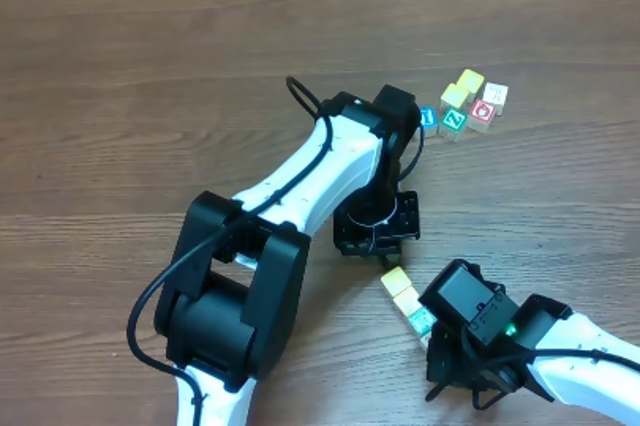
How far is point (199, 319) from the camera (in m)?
0.536
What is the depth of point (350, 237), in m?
0.832
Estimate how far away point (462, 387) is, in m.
0.775
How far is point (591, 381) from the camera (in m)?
0.539
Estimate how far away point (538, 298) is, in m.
0.639
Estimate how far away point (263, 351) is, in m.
0.525
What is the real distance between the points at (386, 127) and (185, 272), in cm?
24.0
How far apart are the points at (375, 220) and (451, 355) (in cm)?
17.0
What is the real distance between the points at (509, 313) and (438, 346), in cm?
12.9
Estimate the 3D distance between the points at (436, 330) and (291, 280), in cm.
31.2
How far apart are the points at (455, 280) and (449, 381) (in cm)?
15.0
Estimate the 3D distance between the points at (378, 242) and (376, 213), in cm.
4.6
